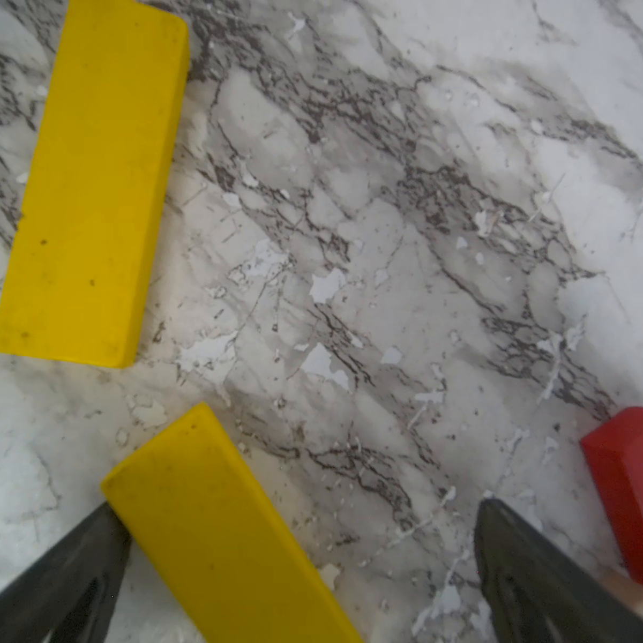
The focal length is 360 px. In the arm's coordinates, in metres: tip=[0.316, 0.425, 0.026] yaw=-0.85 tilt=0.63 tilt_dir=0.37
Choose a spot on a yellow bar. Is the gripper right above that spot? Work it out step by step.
Yellow bar: pixel (70, 313)
Going straight down, the gripper lands at: (294, 525)
Gap right in the image: about -0.056 m
Gap up in the image: about 0.049 m
Image right, in the arm's axes = (cos(yaw), sin(yaw)) = (cos(-0.85), sin(-0.85)) = (0.660, -0.751)
Image up, in the arm's axes = (-sin(yaw), cos(yaw)) = (0.751, 0.660)
Move = gap right * image right + gap up * image up = -0.056 * (0.660, -0.751) + 0.049 * (0.751, 0.660) = (0.000, 0.074) m
Target = tip + move = (0.316, 0.425) + (0.000, 0.074) = (0.316, 0.499) m
Distance to move = sqrt(0.000^2 + 0.074^2) = 0.074 m
Lined up (within 0.02 m)? 0.074 >= 0.02, so no
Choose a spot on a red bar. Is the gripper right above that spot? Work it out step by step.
Red bar: pixel (638, 456)
Going straight down, the gripper lands at: (294, 525)
Gap right in the image: about 0.122 m
Gap up in the image: about 0.011 m
Image right, in the arm's axes = (cos(yaw), sin(yaw)) = (cos(-0.85), sin(-0.85)) = (0.660, -0.751)
Image up, in the arm's axes = (-sin(yaw), cos(yaw)) = (0.751, 0.660)
Move = gap right * image right + gap up * image up = 0.122 * (0.660, -0.751) + 0.011 * (0.751, 0.660) = (0.089, -0.084) m
Target = tip + move = (0.316, 0.425) + (0.089, -0.084) = (0.405, 0.341) m
Distance to move = sqrt(0.089^2 + (-0.084)^2) = 0.122 m
Lined up (within 0.02 m)? 0.122 >= 0.02, so no
